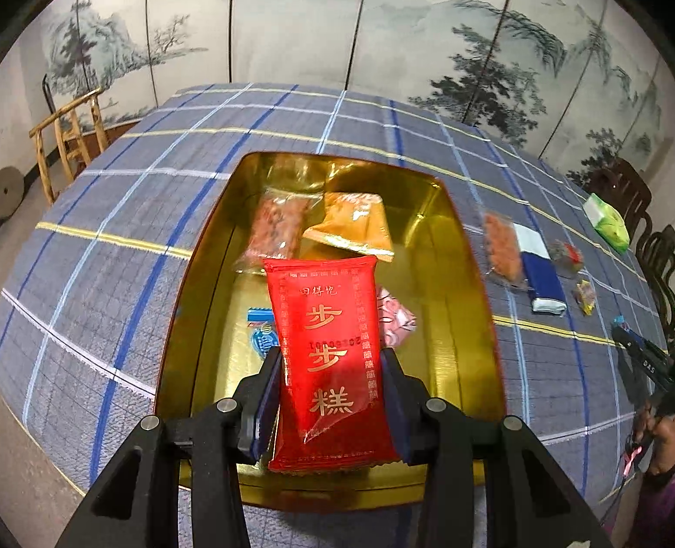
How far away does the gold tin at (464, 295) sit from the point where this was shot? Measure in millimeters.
172
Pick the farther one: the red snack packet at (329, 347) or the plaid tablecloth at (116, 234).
plaid tablecloth
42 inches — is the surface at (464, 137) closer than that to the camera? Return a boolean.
True
